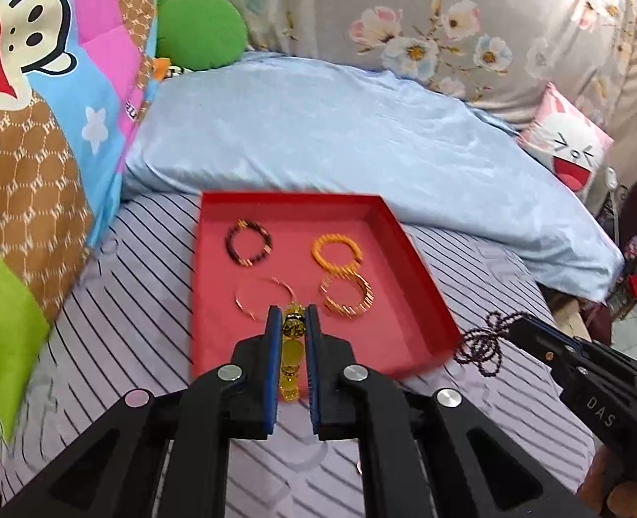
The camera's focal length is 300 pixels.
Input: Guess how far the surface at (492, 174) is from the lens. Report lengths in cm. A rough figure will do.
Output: Close to 63 cm.
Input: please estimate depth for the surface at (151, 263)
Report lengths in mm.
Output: Around 308 mm.
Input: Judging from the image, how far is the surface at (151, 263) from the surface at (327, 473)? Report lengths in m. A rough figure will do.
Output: The distance is about 0.28 m.
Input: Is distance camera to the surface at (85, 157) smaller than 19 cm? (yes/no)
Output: no
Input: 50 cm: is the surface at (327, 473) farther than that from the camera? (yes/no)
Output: no
